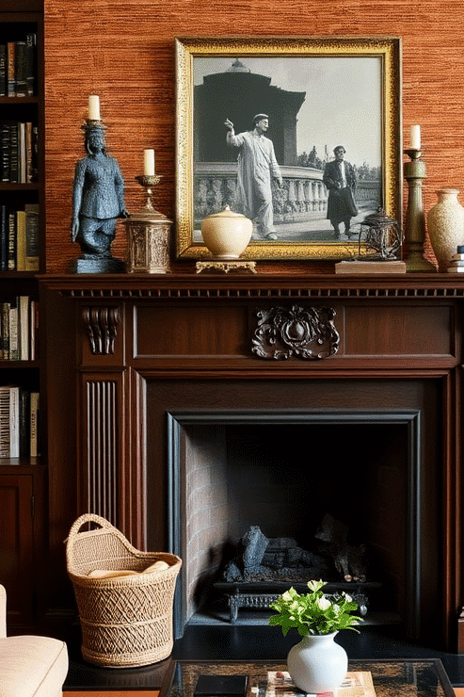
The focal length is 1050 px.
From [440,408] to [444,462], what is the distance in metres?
0.21

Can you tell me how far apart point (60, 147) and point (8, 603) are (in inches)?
70.8

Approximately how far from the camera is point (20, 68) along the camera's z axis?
424 cm

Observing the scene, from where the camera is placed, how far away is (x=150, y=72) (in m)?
4.07

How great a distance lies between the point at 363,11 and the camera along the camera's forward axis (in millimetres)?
4013

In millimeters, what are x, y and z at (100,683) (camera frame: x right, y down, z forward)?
(-455, 1161, 3683)

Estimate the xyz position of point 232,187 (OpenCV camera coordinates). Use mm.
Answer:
(5, -626, 4099)

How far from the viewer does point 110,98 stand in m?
4.09

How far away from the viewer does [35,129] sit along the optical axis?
425cm

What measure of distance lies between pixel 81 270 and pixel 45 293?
1.06ft

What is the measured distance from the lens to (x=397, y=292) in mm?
3851

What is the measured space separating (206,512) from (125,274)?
1.11 meters

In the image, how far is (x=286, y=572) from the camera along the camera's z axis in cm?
434

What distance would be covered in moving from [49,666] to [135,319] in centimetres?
149

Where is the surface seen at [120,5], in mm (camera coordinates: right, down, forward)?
(-424, -1316, 4056)

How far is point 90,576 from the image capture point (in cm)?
377

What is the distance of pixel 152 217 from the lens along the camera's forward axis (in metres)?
3.93

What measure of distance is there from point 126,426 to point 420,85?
1.73 meters
